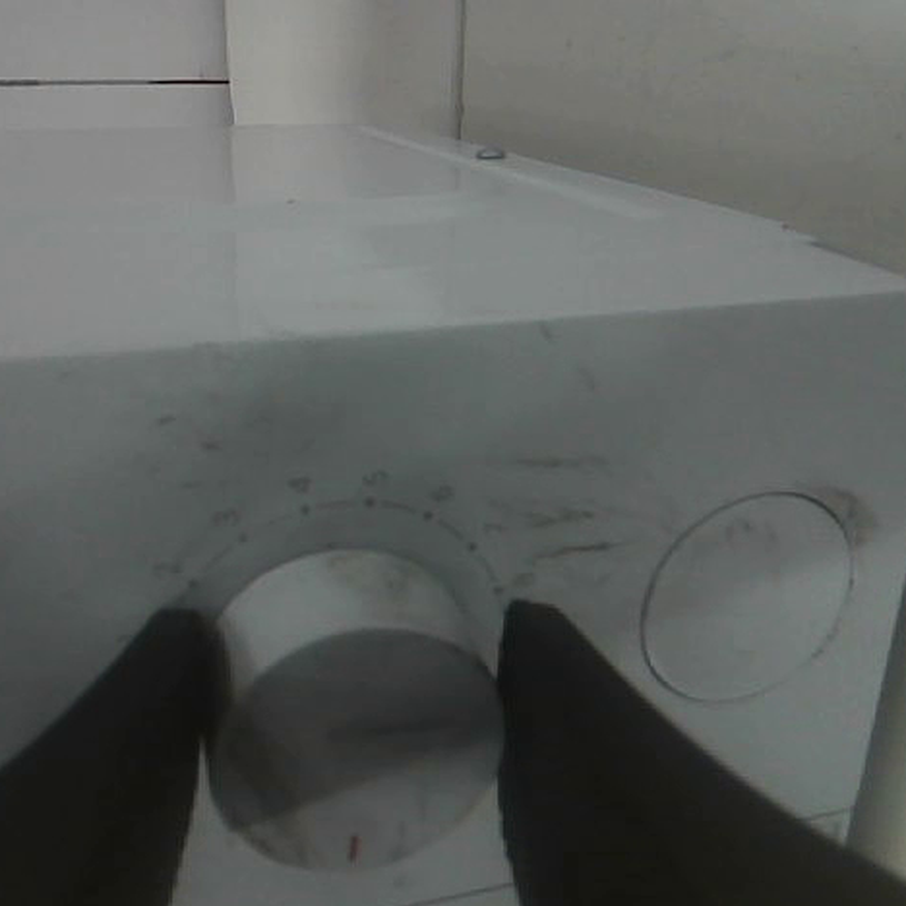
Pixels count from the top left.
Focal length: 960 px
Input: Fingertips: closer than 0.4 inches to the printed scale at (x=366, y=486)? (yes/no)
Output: No.
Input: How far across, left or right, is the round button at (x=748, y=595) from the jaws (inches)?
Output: 2.4 to the right
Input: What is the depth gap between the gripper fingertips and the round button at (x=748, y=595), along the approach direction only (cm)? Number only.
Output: 2.4
